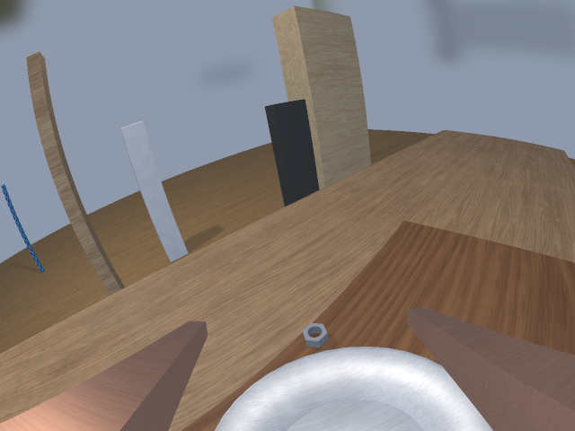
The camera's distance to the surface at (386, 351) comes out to 16.0 cm.
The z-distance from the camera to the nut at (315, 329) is 20.9 cm.
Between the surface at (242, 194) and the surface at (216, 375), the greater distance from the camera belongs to the surface at (242, 194).
